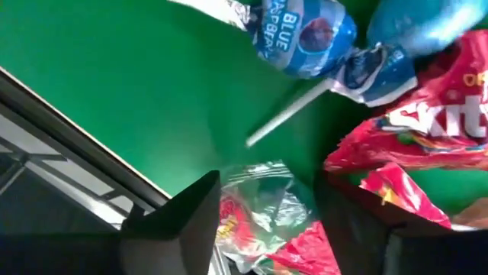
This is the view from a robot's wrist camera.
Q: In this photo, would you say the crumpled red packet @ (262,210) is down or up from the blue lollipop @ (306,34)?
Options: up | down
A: down
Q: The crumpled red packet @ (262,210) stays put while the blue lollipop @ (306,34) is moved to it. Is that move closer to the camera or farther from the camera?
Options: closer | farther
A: farther
